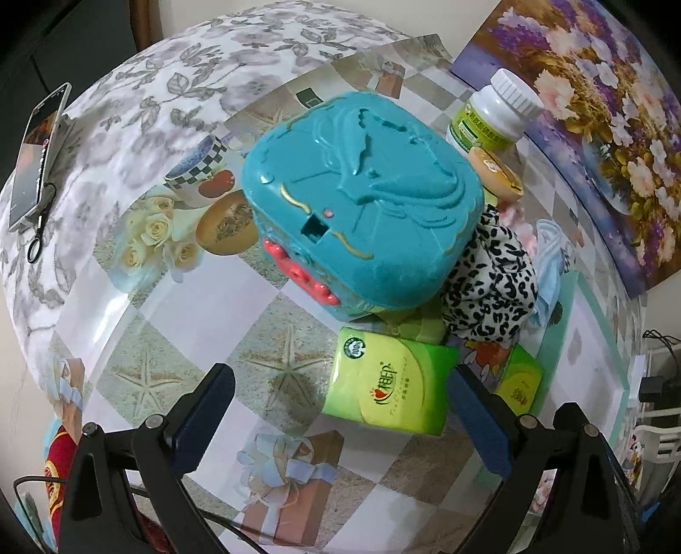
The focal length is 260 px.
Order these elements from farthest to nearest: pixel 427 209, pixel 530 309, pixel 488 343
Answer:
pixel 488 343 > pixel 530 309 > pixel 427 209

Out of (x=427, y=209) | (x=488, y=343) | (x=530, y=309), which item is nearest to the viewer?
(x=427, y=209)

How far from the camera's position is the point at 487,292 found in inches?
4.78

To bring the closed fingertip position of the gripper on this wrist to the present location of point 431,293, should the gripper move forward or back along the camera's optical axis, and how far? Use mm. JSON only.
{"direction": "back", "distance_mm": 51}

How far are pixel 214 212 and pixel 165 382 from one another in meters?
0.108

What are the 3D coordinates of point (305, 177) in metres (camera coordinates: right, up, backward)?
(-0.010, 0.034, -0.072)

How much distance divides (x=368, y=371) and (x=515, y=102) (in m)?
0.222

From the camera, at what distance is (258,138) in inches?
6.52

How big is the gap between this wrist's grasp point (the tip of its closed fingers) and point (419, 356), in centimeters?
4.1

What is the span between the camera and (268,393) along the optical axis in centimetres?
13.6

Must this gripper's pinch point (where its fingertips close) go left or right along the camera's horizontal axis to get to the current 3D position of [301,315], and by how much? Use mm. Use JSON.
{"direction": "left", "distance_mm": 22}

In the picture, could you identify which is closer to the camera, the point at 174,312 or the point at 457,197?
the point at 457,197

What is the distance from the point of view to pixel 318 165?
7.4cm

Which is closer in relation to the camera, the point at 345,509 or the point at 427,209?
the point at 427,209

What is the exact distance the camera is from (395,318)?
0.468 ft

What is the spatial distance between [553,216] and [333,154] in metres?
0.318

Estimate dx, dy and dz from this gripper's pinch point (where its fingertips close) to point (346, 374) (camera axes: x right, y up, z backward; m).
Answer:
(0.004, -0.005, 0.007)

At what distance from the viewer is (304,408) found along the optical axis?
138mm

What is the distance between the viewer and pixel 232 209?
0.150 meters

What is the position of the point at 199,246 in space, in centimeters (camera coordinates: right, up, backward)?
(-8.5, 2.8, -14.0)

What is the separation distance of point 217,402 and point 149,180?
0.547 ft

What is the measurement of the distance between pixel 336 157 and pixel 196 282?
109 mm

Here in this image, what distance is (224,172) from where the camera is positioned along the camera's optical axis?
0.154 metres

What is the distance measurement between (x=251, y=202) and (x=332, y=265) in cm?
3.3

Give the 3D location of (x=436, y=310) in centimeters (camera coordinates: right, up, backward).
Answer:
(5.8, -1.1, -14.8)

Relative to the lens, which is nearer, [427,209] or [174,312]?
[427,209]

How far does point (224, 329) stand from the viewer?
0.136 m
